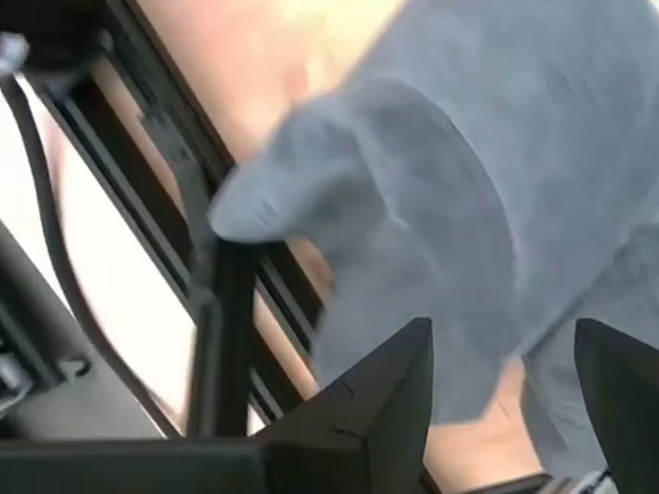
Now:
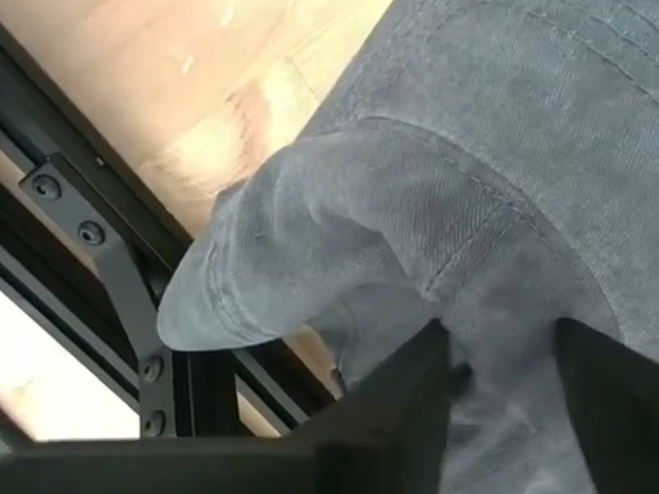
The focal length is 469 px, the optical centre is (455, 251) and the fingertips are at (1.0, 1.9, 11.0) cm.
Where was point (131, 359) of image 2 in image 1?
[187, 250]
